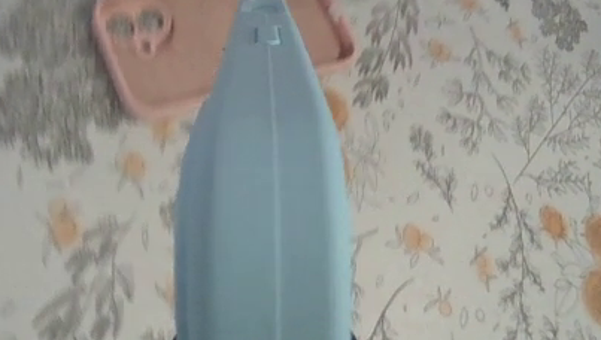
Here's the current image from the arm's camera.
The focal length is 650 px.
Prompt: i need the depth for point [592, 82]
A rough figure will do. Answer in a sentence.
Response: The camera sees point [592, 82] at a depth of 49 centimetres.

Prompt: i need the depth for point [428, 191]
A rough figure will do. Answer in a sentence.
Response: The camera sees point [428, 191] at a depth of 40 centimetres.

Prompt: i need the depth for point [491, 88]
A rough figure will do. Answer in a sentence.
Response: The camera sees point [491, 88] at a depth of 45 centimetres.

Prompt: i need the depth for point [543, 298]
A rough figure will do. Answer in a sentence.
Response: The camera sees point [543, 298] at a depth of 40 centimetres.

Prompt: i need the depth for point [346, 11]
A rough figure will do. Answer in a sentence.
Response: The camera sees point [346, 11] at a depth of 42 centimetres.

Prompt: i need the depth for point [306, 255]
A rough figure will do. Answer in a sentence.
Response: The camera sees point [306, 255] at a depth of 7 centimetres.

